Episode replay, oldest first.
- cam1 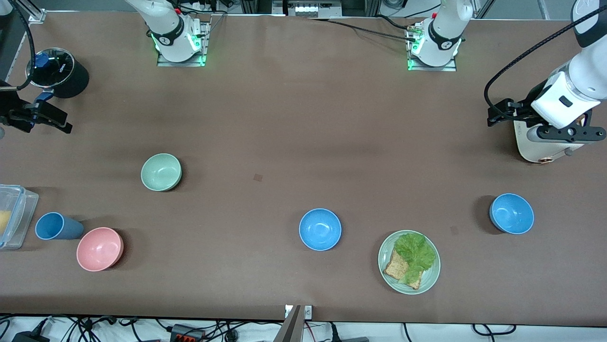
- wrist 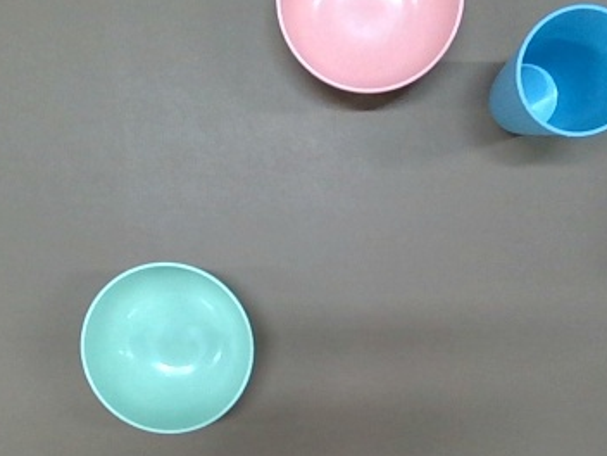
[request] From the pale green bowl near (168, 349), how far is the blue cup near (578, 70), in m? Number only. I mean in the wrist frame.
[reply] 0.386
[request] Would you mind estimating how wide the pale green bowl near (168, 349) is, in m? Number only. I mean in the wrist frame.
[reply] 0.137
